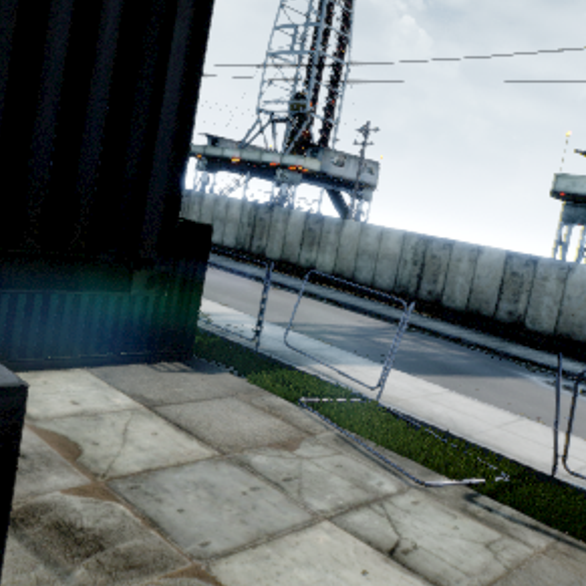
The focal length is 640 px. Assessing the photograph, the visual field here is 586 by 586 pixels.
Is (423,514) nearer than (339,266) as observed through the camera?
Yes

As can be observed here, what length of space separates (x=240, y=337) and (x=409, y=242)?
14346 mm

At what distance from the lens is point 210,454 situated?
30.9 feet

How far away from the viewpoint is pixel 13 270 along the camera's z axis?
3.58 metres

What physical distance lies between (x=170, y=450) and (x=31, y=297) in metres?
4.03

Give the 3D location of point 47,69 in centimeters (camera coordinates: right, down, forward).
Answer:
(-135, -123, 346)

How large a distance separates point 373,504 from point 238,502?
6.23ft

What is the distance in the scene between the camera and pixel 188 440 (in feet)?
32.1

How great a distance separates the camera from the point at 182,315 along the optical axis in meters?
13.7

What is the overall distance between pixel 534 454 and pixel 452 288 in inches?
622

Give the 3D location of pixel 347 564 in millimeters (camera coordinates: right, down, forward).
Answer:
(591, 2968, 7219)

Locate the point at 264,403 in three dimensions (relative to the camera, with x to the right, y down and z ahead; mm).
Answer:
(-535, 2056, 12162)

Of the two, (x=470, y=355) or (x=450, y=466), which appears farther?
(x=470, y=355)

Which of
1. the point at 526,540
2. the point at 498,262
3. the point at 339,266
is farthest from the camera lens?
the point at 339,266

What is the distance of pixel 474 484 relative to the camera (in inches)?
397

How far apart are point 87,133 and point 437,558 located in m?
6.39

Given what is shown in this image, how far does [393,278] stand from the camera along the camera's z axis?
29.5 meters

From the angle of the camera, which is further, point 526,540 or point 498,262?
point 498,262

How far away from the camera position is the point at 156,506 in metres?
7.66

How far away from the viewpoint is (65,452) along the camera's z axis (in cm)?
859

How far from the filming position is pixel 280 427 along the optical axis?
36.3 feet

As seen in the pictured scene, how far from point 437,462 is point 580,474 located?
244cm

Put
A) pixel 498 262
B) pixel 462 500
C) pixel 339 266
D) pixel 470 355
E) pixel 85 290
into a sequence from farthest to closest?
pixel 339 266 → pixel 498 262 → pixel 470 355 → pixel 462 500 → pixel 85 290
